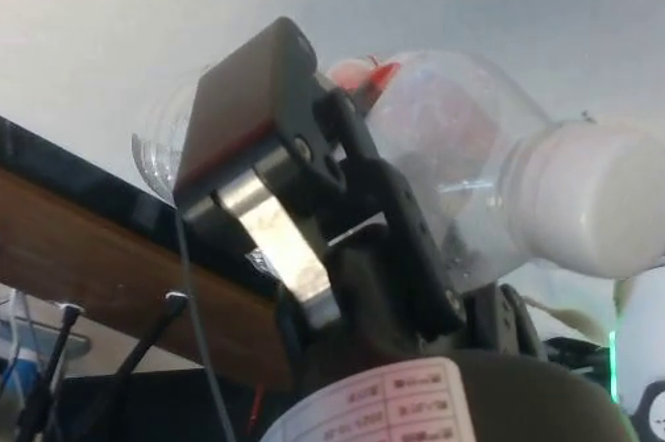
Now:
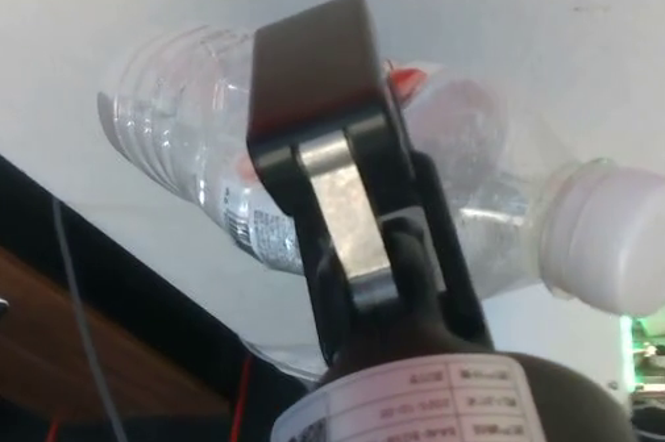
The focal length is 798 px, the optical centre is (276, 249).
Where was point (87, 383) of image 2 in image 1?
[274, 360]
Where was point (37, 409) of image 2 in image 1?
[238, 381]
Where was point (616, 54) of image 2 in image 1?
out of view
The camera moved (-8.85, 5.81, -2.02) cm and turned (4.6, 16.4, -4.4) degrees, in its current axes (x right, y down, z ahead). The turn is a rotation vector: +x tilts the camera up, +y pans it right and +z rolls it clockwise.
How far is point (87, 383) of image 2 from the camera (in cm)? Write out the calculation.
Same point in image 1: (274, 360)
Lens distortion: small
Without the rotation = (274, 360) rotated by (-4.6, -16.4, 4.4) degrees = (25, 423)
Shift in x = 25 - 87 = -62 px
Pixels from centre = 25 - 276 = -251 px
Depth = (focal length * move right - pixels from centre * move ahead) / shift = (798 * (-8.85) - (-251) * (-2.02)) / (-62) = (-7062.3 - 507.02) / (-62) = -7569.32 / (-62) = 122.1 cm
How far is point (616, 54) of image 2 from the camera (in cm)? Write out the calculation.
Same point in image 1: out of view, so can't triangulate
Depth ~ 47.2 cm
